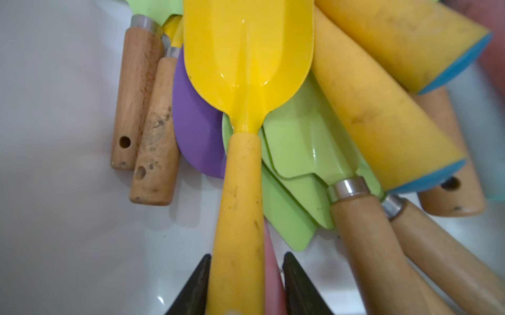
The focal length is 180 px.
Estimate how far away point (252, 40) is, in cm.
9.8
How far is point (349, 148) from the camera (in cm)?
9.7
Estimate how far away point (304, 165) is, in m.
0.10
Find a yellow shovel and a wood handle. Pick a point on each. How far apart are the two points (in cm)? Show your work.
Yellow shovel: at (250, 41), depth ≈ 9.8 cm
Wood handle: at (142, 48), depth ≈ 10.4 cm
Gap in the image plane ≈ 6.3 cm
Depth gap = 10.4 - 9.8 = 0.6 cm
Total distance = sqrt(gap in the image plane^2 + depth gap^2) = sqrt(6.3^2 + 0.6^2) = 6.3 cm
